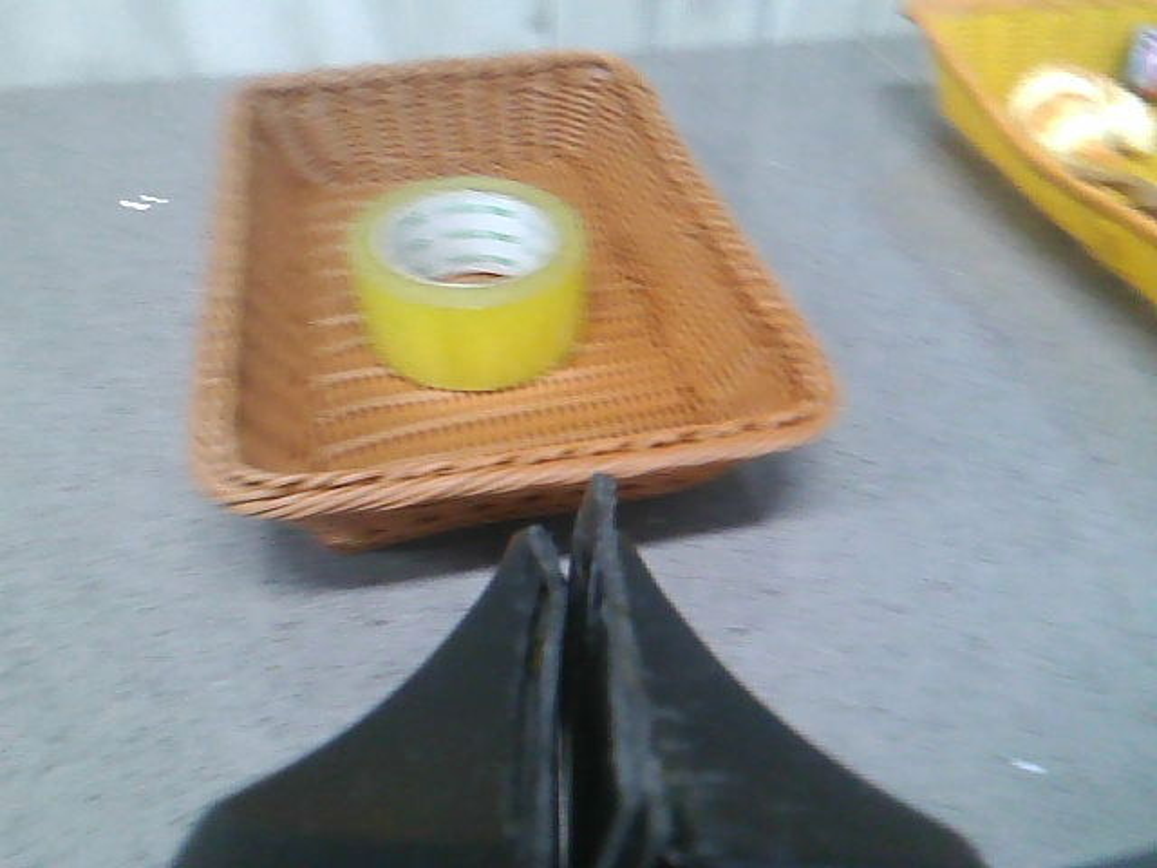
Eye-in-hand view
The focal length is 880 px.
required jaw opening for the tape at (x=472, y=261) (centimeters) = 10.2
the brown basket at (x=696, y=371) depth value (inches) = 16.3
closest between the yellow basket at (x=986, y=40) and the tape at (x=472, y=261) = tape
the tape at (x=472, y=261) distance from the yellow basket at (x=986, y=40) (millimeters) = 431
